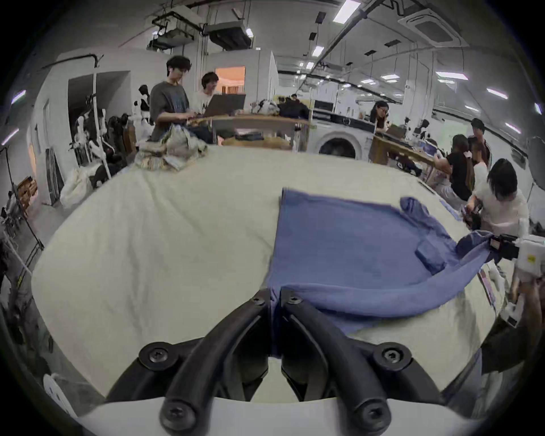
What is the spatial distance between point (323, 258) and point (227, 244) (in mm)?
181

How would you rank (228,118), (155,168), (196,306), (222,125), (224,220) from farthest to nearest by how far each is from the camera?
(222,125) > (228,118) > (155,168) > (224,220) > (196,306)

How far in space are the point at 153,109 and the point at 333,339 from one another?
1695 mm

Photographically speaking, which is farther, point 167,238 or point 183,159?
point 183,159

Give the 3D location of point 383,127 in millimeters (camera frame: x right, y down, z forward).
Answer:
(1474, -1213, 1602)

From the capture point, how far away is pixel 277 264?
264 mm

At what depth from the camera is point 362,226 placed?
0.35m

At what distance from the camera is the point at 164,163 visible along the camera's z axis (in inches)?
21.78

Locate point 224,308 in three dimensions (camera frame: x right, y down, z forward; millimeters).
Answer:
(-70, 131, 206)

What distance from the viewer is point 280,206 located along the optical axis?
1.358ft

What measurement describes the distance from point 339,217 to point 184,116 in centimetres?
141.8

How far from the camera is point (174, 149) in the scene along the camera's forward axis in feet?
1.89

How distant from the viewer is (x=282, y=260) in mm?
268

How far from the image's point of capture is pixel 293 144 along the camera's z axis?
1.43m

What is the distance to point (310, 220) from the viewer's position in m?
0.36

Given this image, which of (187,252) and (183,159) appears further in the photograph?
(183,159)

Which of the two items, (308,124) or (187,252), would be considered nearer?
(187,252)

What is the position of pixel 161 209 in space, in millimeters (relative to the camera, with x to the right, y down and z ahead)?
(-292, -25, 362)

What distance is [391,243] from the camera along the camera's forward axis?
308 millimetres

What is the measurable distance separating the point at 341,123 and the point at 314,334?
55.53 inches

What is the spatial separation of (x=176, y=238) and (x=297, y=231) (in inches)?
9.94

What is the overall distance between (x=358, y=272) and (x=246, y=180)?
0.42 metres

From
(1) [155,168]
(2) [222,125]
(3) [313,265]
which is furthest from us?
(2) [222,125]
